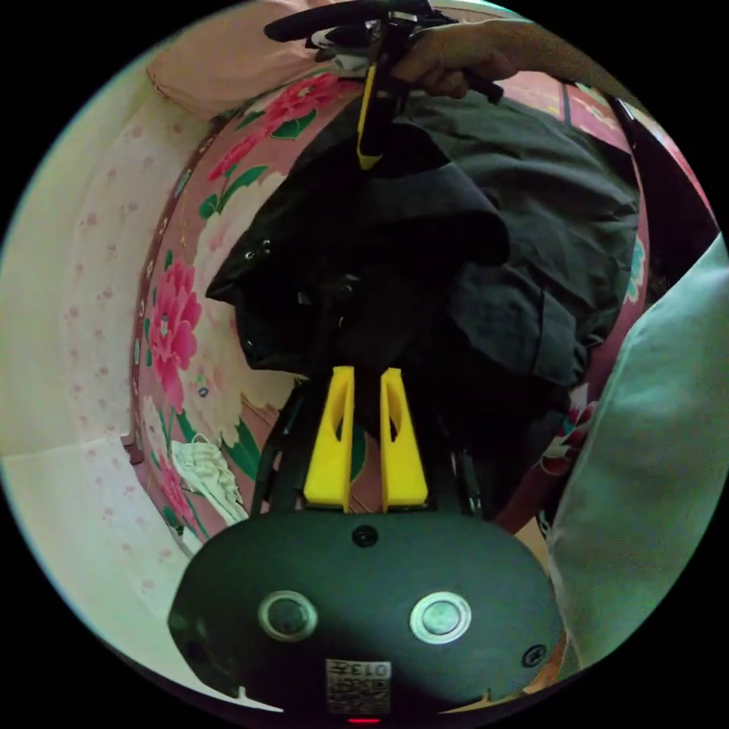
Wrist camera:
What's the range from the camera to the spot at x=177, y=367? 0.579 m
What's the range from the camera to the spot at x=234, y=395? 0.436 m
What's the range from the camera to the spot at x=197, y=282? 0.492 m
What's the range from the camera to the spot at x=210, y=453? 0.484 m
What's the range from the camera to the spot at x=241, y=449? 0.449 m
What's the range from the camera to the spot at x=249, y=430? 0.425 m
